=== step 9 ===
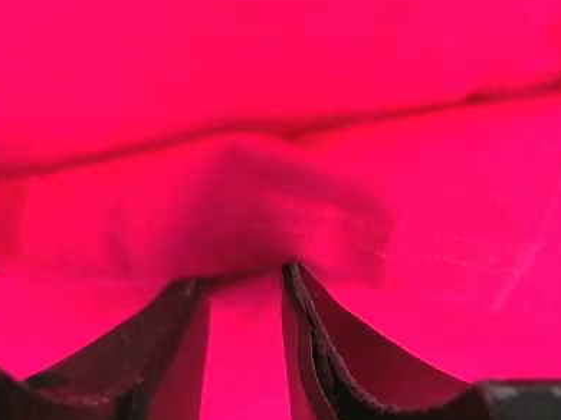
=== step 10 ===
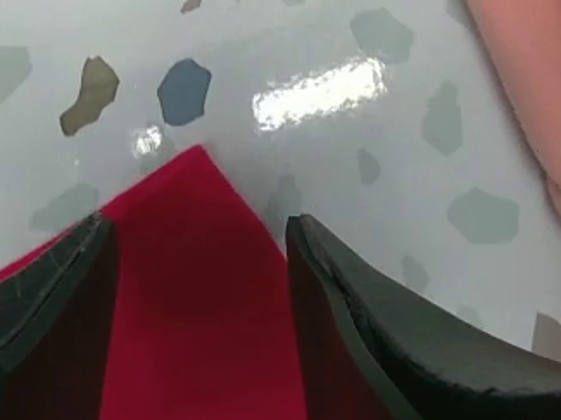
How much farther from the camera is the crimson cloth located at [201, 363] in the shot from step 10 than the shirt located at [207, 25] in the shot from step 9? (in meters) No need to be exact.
0.05m
